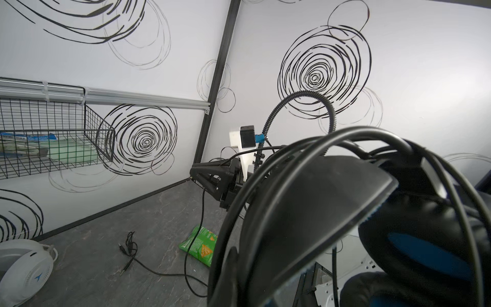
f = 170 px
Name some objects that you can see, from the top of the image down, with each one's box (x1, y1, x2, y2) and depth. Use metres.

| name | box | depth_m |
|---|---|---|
| green snack bag | [178, 225, 217, 267] | 0.608 |
| black cable | [118, 232, 207, 287] | 0.569 |

